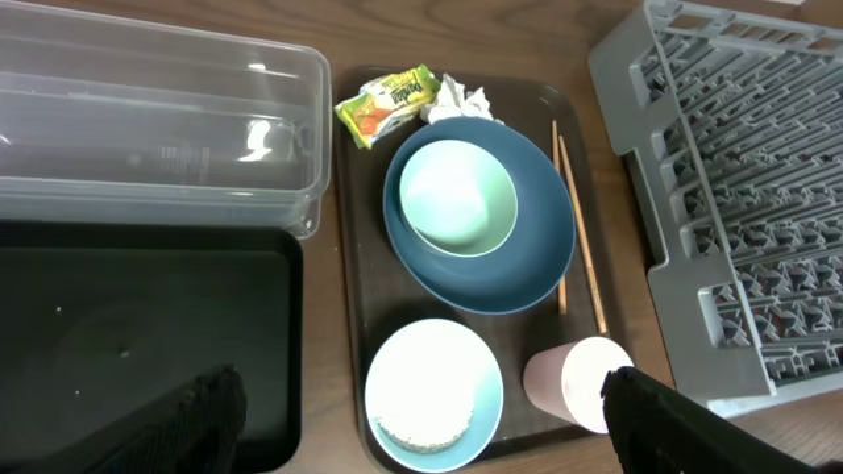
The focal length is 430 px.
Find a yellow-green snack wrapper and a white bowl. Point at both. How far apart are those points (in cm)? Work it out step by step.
Yellow-green snack wrapper: pixel (393, 96), depth ≈ 45.4 cm
White bowl: pixel (457, 188), depth ≈ 45.3 cm
Difference across the image ≈ 11.9 cm
Depth difference = 45.4 - 45.3 = 0.1 cm
Total distance = sqrt(difference across the image^2 + depth difference^2) = sqrt(11.9^2 + 0.1^2) = 11.9 cm
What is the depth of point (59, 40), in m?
0.313
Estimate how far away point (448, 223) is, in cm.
44.2
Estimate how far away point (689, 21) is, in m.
0.595
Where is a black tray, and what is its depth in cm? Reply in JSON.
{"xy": [141, 304], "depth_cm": 34.5}
